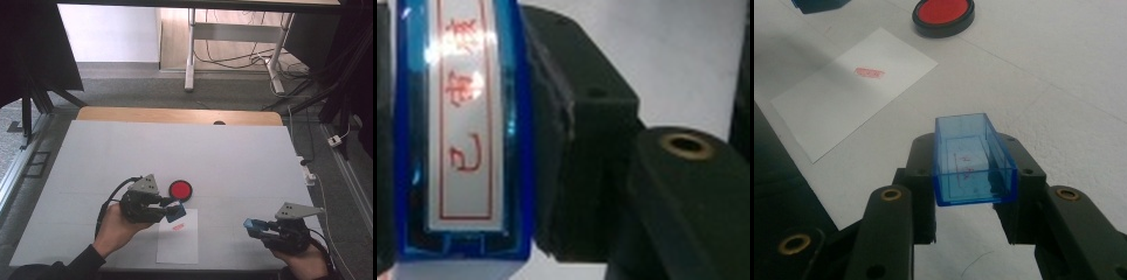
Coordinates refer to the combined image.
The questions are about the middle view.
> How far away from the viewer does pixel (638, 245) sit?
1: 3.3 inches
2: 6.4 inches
1
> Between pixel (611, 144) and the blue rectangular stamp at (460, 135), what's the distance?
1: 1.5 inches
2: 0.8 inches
2
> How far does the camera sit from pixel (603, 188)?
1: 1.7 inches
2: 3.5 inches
2
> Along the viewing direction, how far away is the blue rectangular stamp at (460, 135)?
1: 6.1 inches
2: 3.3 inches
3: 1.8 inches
2
